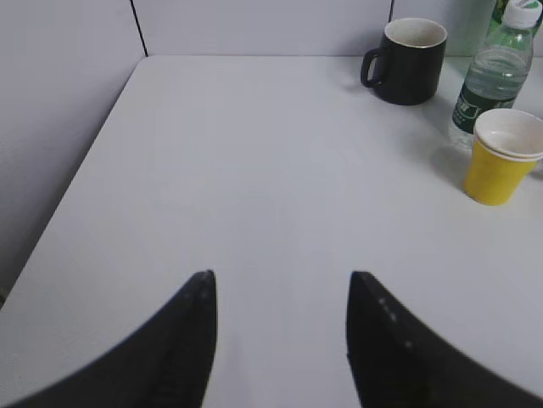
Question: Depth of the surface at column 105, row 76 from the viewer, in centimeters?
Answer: 61.0

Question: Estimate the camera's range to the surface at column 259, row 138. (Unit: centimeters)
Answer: 54.2

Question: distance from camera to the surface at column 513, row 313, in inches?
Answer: 14.5

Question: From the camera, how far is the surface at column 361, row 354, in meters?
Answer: 0.105

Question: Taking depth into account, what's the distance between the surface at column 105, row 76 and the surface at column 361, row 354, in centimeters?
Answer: 60.5

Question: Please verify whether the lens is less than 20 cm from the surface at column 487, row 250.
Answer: no

